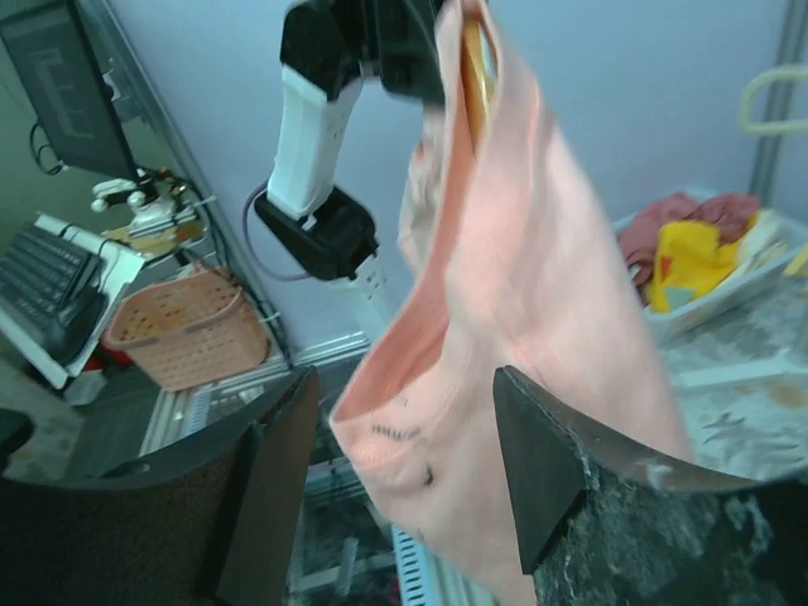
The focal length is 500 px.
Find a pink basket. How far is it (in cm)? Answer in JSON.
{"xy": [192, 331], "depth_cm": 93.2}
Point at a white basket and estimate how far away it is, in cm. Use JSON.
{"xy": [665, 325], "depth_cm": 76.7}
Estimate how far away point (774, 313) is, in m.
0.83
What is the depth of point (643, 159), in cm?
92.8
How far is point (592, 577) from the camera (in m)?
0.07
